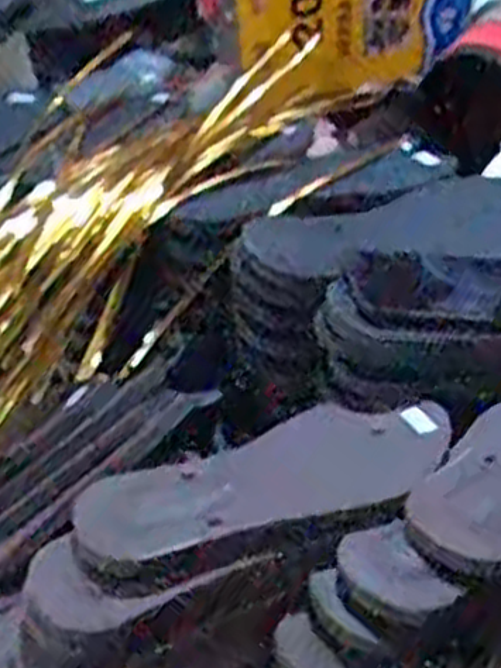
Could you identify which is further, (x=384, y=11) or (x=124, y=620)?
(x=384, y=11)

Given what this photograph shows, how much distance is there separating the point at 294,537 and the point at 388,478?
0.073 m

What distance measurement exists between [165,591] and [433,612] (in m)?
0.143

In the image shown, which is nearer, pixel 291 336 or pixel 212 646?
pixel 212 646

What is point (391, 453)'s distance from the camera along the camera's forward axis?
24.27 inches

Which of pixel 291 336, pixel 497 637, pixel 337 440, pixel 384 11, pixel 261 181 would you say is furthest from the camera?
pixel 384 11

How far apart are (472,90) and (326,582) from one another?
61.0 centimetres

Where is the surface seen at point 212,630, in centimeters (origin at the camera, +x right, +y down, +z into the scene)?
(-2.0, 16.0, 55.5)

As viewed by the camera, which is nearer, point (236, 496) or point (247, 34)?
point (236, 496)

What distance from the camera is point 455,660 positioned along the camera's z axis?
0.538m

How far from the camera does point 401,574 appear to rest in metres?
0.551

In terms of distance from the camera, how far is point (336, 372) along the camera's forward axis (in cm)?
67.0

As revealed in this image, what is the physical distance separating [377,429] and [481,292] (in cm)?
11.2

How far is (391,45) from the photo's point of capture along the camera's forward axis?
1149mm

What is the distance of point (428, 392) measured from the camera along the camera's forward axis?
643 millimetres

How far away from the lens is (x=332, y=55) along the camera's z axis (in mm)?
1146

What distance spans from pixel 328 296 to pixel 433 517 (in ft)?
0.598

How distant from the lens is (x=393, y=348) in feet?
2.154

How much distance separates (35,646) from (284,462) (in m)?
0.174

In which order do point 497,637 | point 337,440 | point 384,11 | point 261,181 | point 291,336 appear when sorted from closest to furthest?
point 497,637
point 337,440
point 291,336
point 261,181
point 384,11

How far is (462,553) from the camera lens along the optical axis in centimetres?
55.1

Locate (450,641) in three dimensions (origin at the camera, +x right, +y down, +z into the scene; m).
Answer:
(0.105, 0.161, 0.540)

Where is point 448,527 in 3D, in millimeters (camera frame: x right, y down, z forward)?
(106, 104, 556)
